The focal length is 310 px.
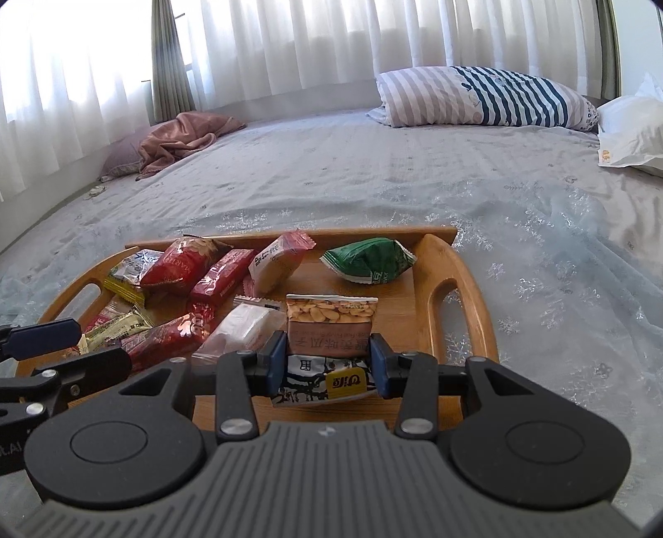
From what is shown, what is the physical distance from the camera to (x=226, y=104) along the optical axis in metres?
1.44

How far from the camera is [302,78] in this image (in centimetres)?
130.0

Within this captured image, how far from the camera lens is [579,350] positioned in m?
0.15

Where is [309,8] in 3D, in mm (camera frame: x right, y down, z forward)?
(-86, -1211, 1092)

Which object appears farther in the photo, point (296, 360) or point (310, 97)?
point (310, 97)

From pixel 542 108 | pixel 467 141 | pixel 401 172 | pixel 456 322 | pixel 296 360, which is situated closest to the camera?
pixel 296 360

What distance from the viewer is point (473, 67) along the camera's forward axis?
0.99 meters

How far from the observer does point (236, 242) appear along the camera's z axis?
0.29m

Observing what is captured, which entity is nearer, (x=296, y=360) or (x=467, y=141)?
(x=296, y=360)

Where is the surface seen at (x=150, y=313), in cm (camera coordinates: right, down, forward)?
(-14.7, 4.1, 22.4)

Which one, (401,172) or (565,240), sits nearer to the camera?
(565,240)

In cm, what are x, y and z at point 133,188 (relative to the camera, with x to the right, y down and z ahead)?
(-55.6, -21.5, 74.1)

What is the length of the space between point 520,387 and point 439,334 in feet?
0.36

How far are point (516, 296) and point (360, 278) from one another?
121 mm

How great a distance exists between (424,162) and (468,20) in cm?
112.8

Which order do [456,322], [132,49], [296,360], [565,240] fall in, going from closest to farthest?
[296,360] → [456,322] → [565,240] → [132,49]

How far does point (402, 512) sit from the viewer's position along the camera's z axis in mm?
34

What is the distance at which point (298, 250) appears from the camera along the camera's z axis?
0.23 metres

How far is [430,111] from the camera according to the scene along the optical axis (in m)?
0.84

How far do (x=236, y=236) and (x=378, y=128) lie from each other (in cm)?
73.1

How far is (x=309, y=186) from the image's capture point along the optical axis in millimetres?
467

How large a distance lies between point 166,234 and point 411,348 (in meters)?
0.35

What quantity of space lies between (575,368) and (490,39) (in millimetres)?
1538
